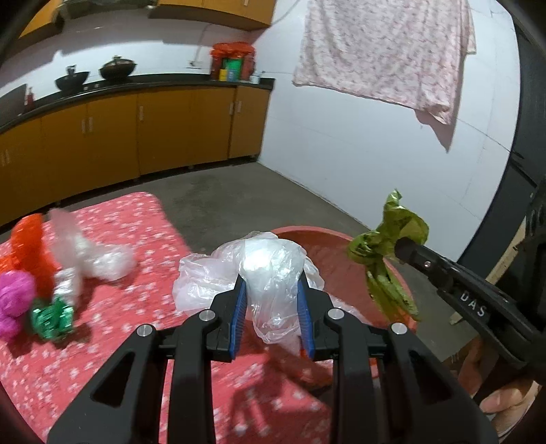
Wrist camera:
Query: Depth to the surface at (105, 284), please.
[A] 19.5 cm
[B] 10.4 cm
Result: A
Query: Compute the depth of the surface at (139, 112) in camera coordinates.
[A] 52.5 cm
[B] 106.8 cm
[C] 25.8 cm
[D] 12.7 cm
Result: B
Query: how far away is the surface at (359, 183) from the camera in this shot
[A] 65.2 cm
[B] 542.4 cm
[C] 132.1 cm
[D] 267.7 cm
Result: C
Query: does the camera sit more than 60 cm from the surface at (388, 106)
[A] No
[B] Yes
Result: B
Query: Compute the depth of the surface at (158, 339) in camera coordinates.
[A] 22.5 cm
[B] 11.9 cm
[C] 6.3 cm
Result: C
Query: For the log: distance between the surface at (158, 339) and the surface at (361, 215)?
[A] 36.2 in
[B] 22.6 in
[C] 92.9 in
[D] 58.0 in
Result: D
